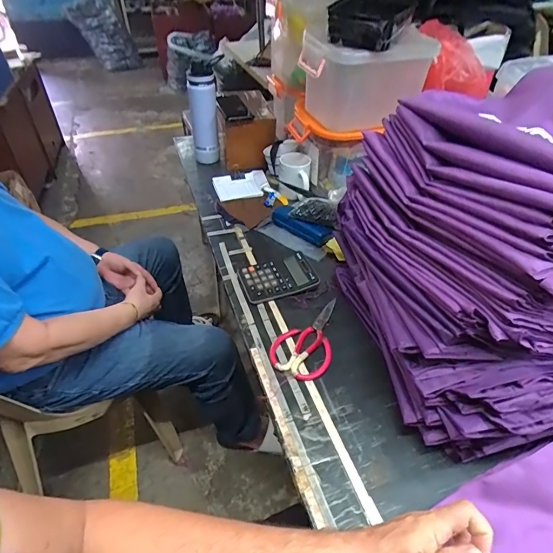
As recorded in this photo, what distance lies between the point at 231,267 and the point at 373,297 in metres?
0.32

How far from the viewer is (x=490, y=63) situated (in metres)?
1.11

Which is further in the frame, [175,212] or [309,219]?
[175,212]

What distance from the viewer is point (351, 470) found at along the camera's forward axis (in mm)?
514

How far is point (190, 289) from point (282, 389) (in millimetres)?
1386

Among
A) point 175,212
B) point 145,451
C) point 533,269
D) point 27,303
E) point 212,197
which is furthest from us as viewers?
point 175,212

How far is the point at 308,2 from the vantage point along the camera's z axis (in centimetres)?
91.3

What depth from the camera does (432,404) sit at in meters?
0.50

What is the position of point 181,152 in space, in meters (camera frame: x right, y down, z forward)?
(-0.281, -0.365, 1.155)

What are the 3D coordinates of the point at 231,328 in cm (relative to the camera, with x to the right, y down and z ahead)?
(-19.5, 22.6, 171.4)

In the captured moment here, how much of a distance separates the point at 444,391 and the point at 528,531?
179 mm

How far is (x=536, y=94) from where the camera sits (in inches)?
26.29

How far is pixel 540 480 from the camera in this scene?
0.48m

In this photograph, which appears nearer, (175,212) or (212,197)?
(212,197)

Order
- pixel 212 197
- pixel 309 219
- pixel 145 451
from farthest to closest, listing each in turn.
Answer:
pixel 145 451, pixel 212 197, pixel 309 219

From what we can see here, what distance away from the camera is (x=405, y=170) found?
1.978ft

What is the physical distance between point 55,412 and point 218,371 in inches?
14.60

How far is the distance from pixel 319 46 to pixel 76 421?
1005 mm

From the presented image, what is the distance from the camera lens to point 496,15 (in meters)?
1.15

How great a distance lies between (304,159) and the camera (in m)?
1.00

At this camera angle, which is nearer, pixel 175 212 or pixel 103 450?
pixel 103 450

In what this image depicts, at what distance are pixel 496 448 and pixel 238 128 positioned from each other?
0.91 meters

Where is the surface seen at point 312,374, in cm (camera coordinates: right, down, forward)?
(5.7, 15.6, 62.3)
